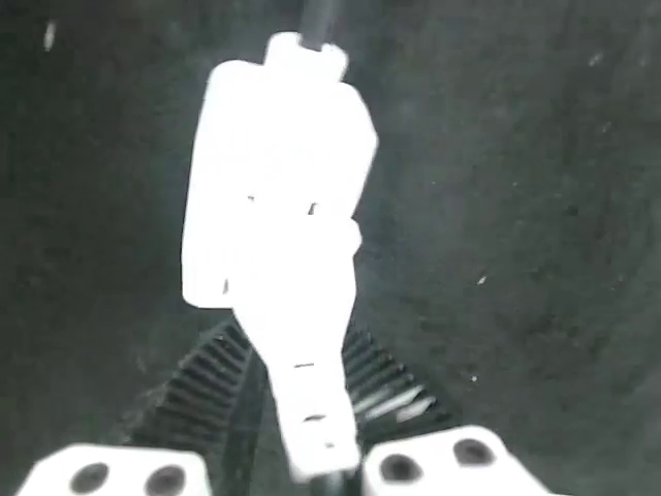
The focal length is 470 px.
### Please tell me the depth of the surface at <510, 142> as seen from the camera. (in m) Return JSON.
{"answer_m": 0.106}

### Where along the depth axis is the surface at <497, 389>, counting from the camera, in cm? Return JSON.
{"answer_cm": 13.8}

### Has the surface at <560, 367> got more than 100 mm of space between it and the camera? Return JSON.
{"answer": true}

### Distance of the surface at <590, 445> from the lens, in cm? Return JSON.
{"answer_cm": 14.7}

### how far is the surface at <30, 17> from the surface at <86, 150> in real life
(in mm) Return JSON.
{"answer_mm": 29}

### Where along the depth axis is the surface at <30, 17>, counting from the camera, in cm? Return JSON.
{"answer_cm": 9.6}

